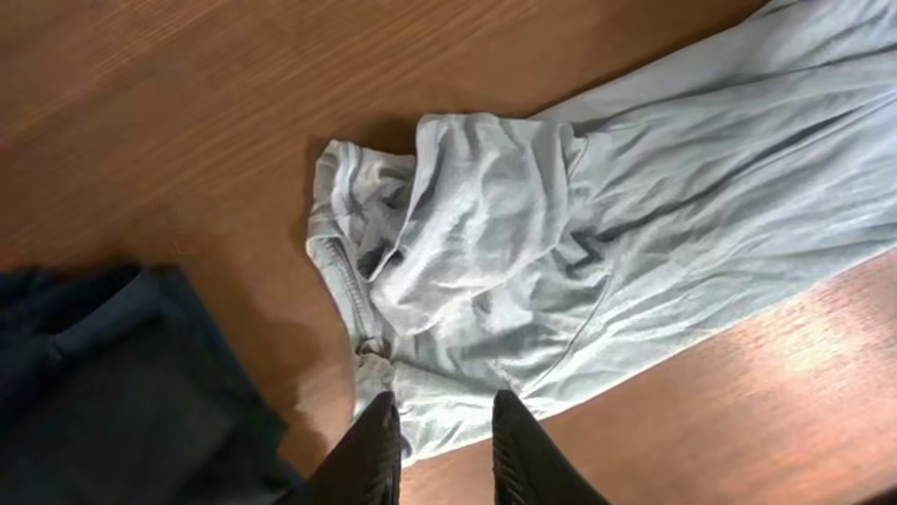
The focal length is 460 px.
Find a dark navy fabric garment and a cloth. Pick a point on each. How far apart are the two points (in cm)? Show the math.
Dark navy fabric garment: pixel (142, 425), depth ≈ 28.4 cm
Cloth: pixel (540, 253), depth ≈ 32.0 cm
Offset across the image ≈ 28.0 cm
Depth offset = 32.0 - 28.4 = 3.6 cm
Distance = √(offset across the image² + depth offset²) = √(28.0² + 3.6²) = 28.2 cm
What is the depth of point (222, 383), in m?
0.310
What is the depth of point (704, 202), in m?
0.323
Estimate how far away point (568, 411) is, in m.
0.362
